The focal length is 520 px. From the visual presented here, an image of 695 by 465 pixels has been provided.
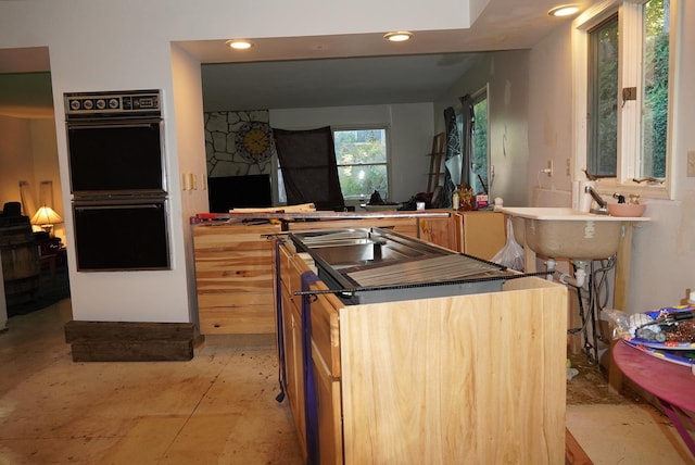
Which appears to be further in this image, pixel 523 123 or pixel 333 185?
pixel 333 185

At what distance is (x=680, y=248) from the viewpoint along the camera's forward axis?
215cm

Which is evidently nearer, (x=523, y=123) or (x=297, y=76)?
(x=523, y=123)

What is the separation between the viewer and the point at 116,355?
3.35 m

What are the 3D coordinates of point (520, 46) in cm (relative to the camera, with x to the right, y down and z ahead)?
(121, -130, 362)

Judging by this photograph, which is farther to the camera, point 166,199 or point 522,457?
point 166,199

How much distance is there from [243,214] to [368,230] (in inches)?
48.8

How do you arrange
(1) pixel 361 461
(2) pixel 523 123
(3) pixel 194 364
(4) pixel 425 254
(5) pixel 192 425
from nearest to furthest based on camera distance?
(1) pixel 361 461
(4) pixel 425 254
(5) pixel 192 425
(3) pixel 194 364
(2) pixel 523 123

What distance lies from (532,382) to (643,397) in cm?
162

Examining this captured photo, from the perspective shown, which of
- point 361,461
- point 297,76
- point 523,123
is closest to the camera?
point 361,461

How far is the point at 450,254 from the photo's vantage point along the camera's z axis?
1.73 m

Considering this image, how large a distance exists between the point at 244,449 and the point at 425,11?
261 centimetres

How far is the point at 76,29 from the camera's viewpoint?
10.6 feet

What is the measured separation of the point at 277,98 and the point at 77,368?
184 inches

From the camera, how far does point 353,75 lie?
18.8 feet

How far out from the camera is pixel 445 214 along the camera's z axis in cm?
342

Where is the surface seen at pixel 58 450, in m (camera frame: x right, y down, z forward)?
(-1.26, 0.95, 2.26)

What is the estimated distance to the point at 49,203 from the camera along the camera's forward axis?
7953 mm

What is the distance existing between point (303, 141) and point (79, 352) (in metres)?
5.24

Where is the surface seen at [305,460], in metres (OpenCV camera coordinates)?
(-0.15, 0.83, 1.89)

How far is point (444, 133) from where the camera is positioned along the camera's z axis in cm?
715

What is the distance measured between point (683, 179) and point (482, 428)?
1.49m

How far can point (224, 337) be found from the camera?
356 centimetres
